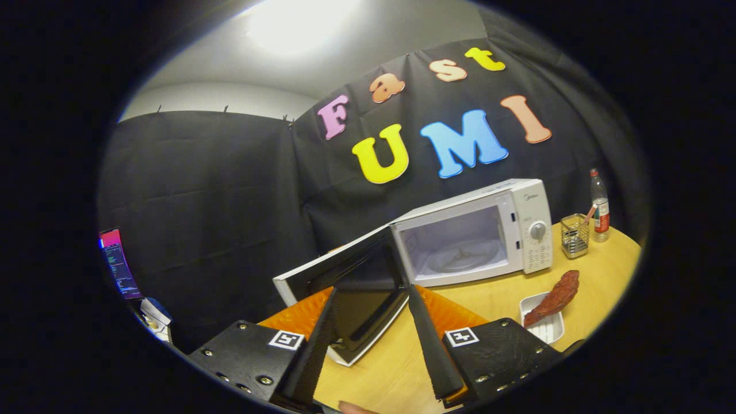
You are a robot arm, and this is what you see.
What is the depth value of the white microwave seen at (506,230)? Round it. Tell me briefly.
The z-distance from the camera to the white microwave seen at (506,230) is 30 cm.
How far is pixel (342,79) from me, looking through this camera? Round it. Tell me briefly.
Seen from the camera, pixel (342,79) lies at a depth of 179 cm.
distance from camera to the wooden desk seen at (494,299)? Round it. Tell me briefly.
From the viewpoint of this photo, the wooden desk seen at (494,299) is 29 cm away.
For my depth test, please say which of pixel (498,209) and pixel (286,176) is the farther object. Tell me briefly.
Out of pixel (498,209) and pixel (286,176), the one further from the camera is pixel (286,176).
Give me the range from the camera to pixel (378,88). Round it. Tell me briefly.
The distance between the lens and pixel (378,88) is 84 cm.
